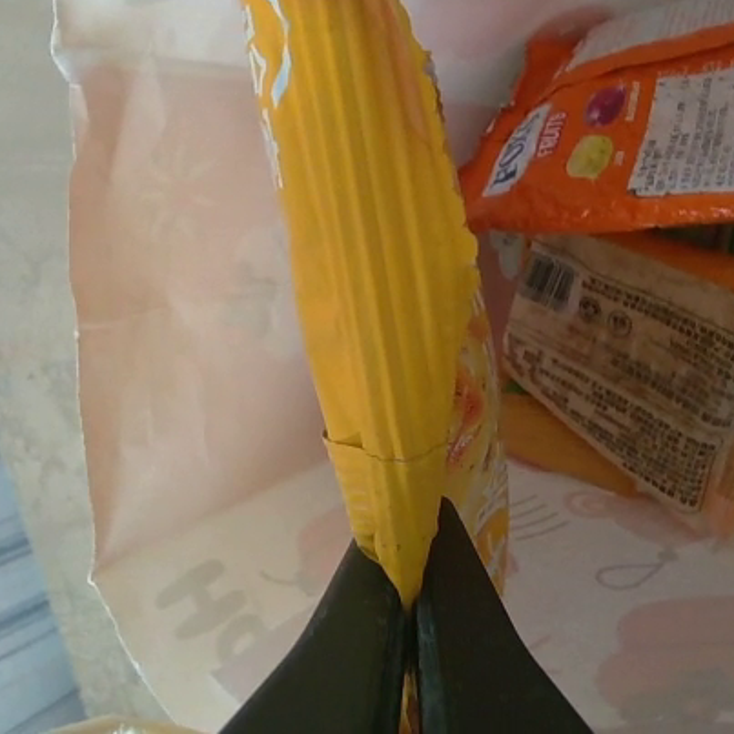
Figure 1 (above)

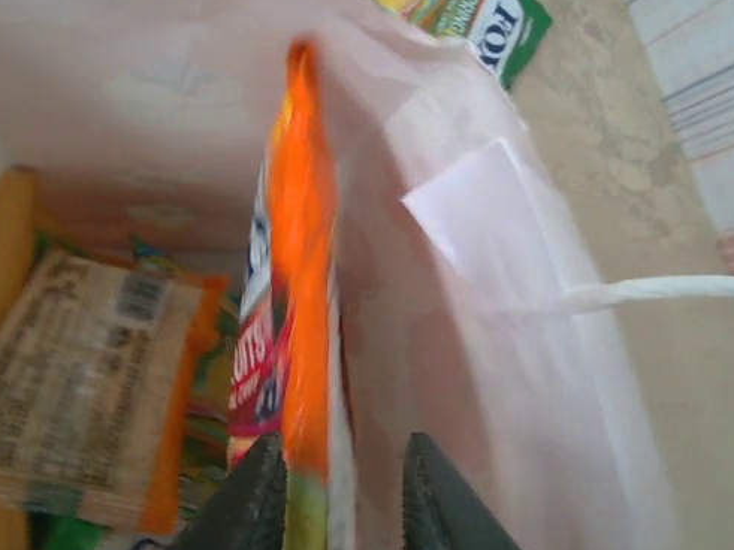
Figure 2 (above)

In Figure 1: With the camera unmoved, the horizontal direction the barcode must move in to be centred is left.
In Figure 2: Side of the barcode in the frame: left.
